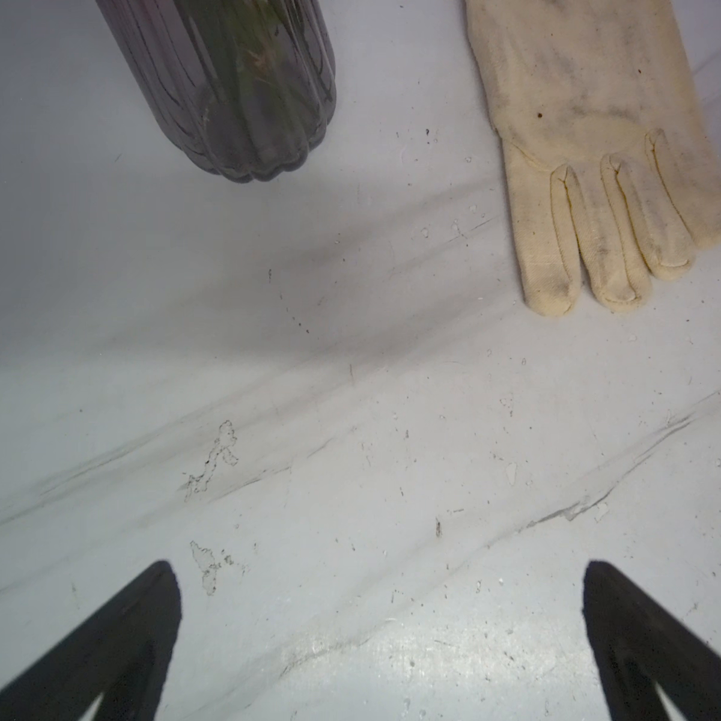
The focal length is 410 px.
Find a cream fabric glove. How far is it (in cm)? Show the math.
Position in the image: (618, 186)
Edges: (505, 164), (702, 121)
Apparent size = √((702 − 505)² + (164 − 121)²) = 202 px
Actual size ≈ 13.1 cm
Distance = focal length × actual size / apparent size = 410 × 13.1 / 202 = 26.6 cm
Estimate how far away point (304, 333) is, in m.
0.24
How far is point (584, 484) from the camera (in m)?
0.24
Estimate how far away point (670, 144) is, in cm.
25.0
